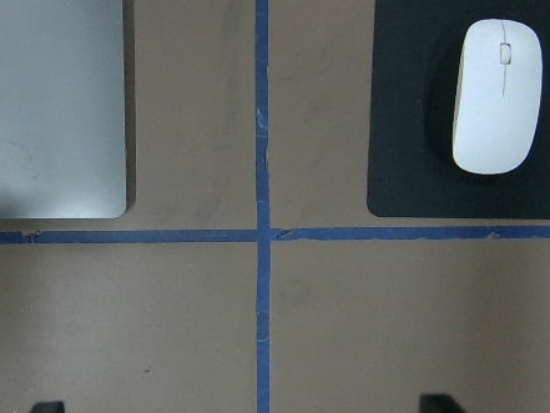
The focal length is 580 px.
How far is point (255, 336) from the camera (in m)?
0.460
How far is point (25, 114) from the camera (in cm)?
44.0
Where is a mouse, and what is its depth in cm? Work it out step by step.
Pixel: (499, 80)
Endpoints: (491, 173), (505, 21)
Size in pixels = sqrt((505 - 491)^2 + (173 - 21)^2) = 153 px
Real size: about 10.9 cm
Distance = focal length * real size / size in pixels = 580 * 10.9 / 153 = 41.3 cm
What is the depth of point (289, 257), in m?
0.452
